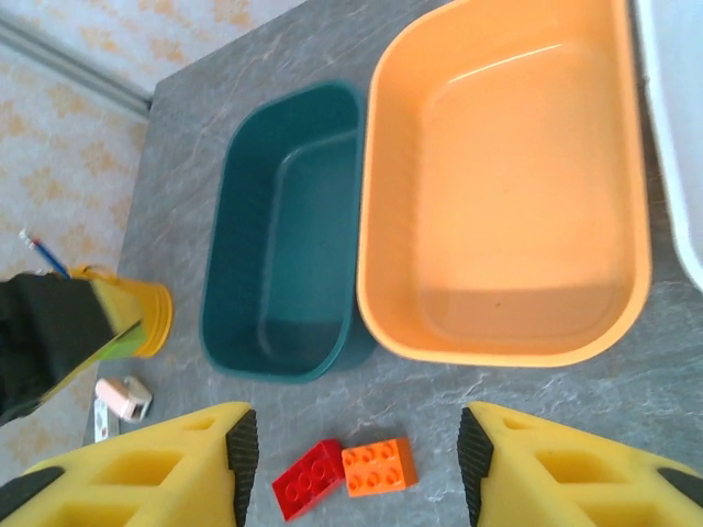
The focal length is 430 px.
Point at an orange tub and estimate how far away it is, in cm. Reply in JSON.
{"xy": [505, 187], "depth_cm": 30.8}
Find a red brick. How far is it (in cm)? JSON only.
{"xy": [308, 478], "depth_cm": 33.2}
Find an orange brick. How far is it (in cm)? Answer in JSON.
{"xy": [379, 467], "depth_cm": 29.8}
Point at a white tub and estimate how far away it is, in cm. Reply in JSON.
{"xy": [687, 110], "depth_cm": 25.2}
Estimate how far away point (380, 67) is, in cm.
31.9
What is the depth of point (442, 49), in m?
0.321
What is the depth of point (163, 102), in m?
0.662
